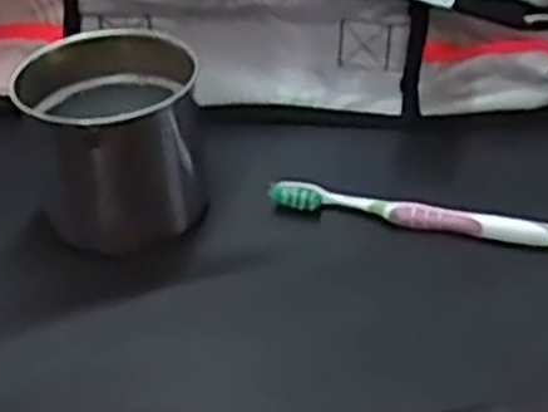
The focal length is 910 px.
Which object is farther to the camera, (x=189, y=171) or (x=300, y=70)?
(x=300, y=70)

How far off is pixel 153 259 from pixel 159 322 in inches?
2.48

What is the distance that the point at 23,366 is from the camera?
46.0 centimetres

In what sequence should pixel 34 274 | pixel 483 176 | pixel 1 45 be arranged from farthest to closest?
1. pixel 1 45
2. pixel 483 176
3. pixel 34 274

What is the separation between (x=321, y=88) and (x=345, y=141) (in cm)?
4.1

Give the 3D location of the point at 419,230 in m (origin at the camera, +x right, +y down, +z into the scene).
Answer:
(0.086, 0.014, 0.536)

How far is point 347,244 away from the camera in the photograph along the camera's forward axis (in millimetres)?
520

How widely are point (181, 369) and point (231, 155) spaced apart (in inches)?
7.10

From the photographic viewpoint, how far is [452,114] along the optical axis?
0.64 metres

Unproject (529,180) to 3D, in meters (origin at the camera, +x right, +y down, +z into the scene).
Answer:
(0.168, -0.017, 0.593)

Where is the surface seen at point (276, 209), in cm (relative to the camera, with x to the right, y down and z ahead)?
(0.2, 0.2, 55.5)

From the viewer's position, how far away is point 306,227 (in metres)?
0.54

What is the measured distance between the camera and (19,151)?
0.60 metres

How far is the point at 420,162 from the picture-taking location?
628 mm

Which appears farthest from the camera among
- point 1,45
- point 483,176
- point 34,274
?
point 1,45

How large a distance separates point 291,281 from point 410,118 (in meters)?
0.18

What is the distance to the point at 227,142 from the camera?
0.61m

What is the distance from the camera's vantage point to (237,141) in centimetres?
61.4

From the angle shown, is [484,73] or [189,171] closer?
[189,171]

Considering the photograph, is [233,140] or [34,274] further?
[233,140]

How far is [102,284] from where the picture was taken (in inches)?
20.27

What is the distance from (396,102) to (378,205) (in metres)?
0.12

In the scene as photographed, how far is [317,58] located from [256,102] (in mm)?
55
